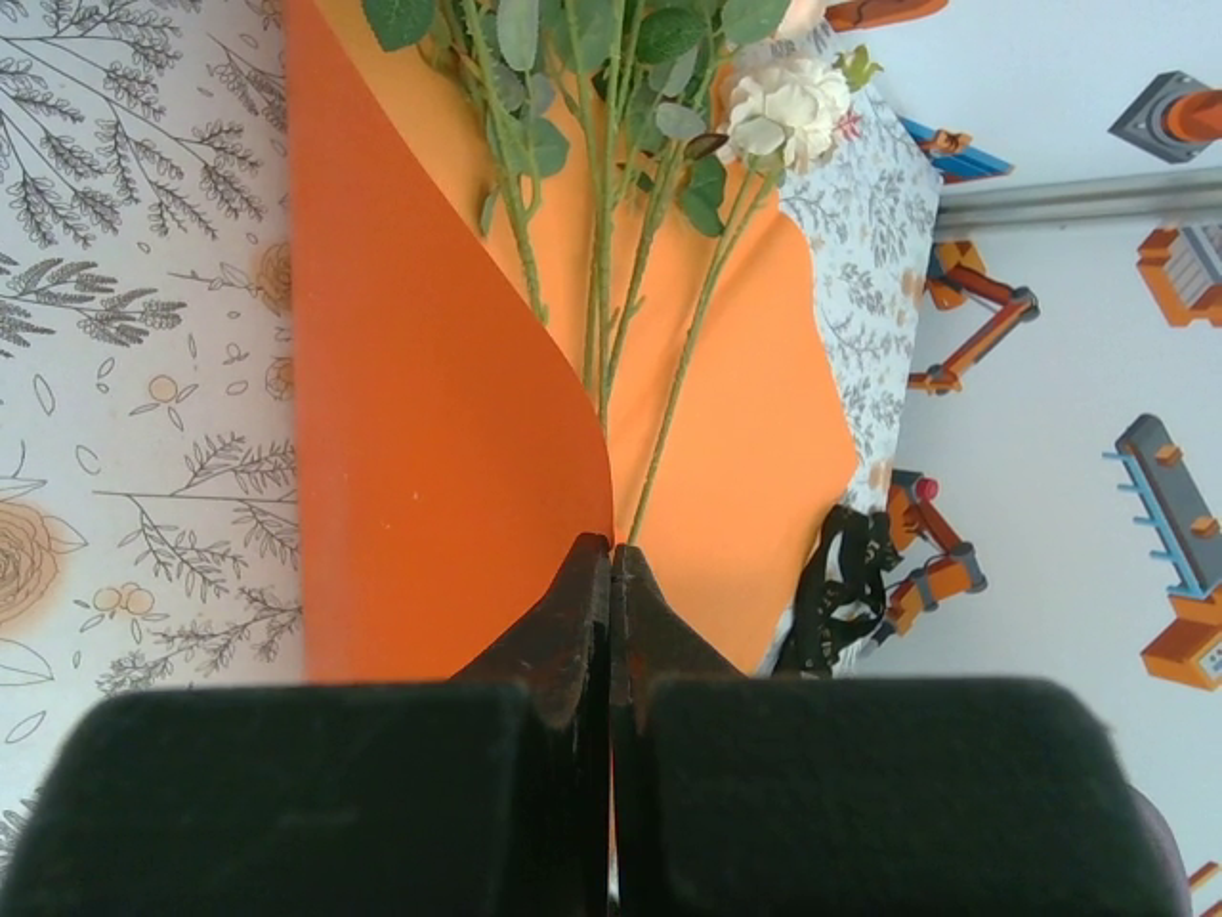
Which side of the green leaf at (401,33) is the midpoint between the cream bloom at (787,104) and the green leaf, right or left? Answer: Right.
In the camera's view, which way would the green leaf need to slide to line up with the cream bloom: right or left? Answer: Right.
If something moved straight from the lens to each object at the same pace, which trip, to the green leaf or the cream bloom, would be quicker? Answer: The green leaf.
